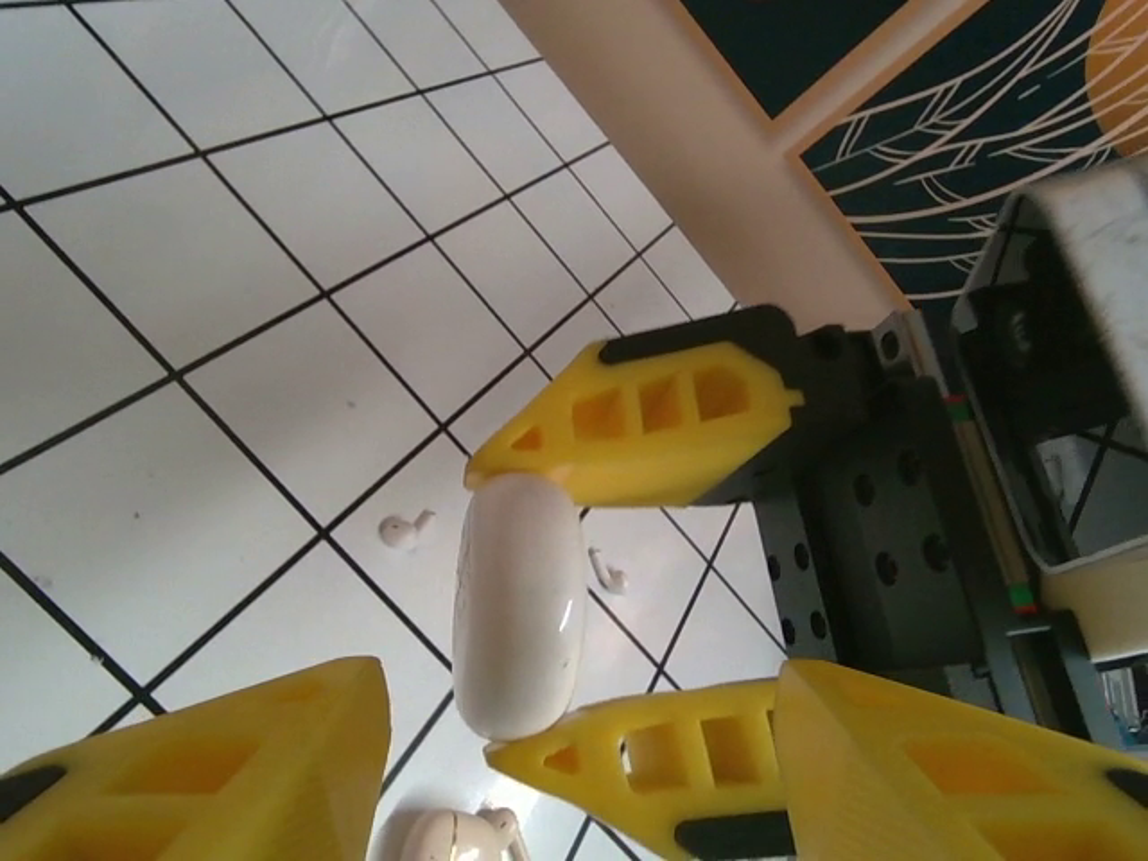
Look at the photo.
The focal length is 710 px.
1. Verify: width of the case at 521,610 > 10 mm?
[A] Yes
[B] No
A
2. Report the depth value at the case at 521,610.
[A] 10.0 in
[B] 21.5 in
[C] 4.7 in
C
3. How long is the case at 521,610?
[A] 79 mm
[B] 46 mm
B
